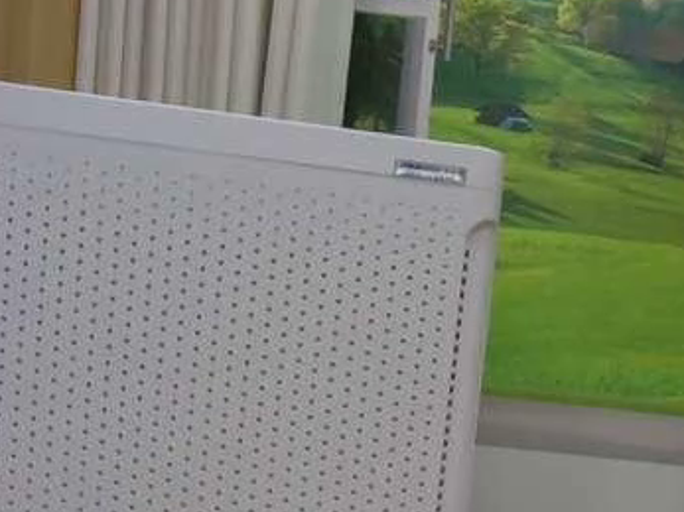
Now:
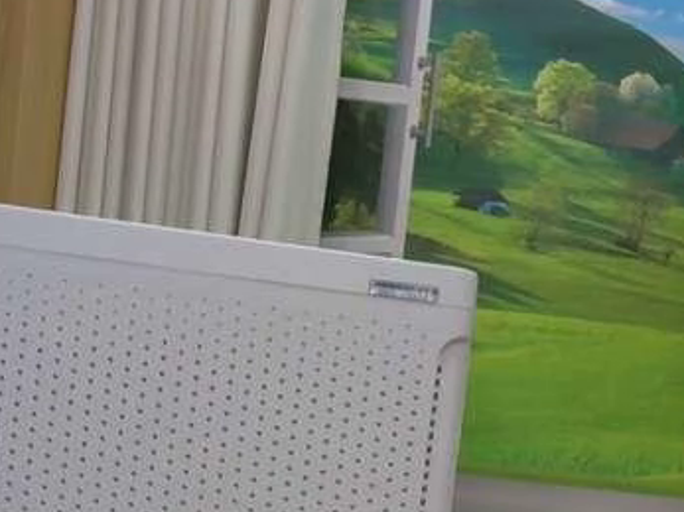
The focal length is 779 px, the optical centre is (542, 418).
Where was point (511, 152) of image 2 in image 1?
[532, 66]
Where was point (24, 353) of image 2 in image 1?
[48, 238]
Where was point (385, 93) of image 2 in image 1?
[403, 5]
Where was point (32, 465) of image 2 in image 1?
[58, 353]
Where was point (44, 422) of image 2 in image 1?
[68, 309]
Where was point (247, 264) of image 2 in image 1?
[270, 145]
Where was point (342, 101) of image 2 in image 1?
[359, 13]
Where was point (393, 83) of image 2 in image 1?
out of view
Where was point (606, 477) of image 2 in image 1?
[631, 399]
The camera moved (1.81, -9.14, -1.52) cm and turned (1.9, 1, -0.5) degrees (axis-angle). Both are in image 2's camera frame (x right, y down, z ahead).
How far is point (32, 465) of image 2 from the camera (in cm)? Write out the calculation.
In image 1: (58, 353)
Lens distortion: small
Corrected for the turn = (58, 353) rotated by (-1.9, -1, 0.5) degrees = (41, 374)
Disparity in y = 374 - 465 = -91 px
Pixels from centre = 374 - 418 = -44 px
Depth = (focal length * move down - pixels from centre * move ahead) / disparity = (779 * (-9.14) - (-44) * (-1.52)) / (-91) = (-7120.06 - 66.88) / (-91) = -7186.94 / (-91) = 79.0 cm
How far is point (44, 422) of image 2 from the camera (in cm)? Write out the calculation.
In image 1: (68, 309)
Lens distortion: small
Corrected for the turn = (68, 309) rotated by (-1.9, -1, 0.5) degrees = (52, 330)
Disparity in y = 330 - 422 = -92 px
Pixels from centre = 330 - 418 = -88 px
Depth = (focal length * move down - pixels from centre * move ahead) / disparity = (779 * (-9.14) - (-88) * (-1.52)) / (-92) = (-7120.06 - 133.76) / (-92) = -7253.82 / (-92) = 78.8 cm
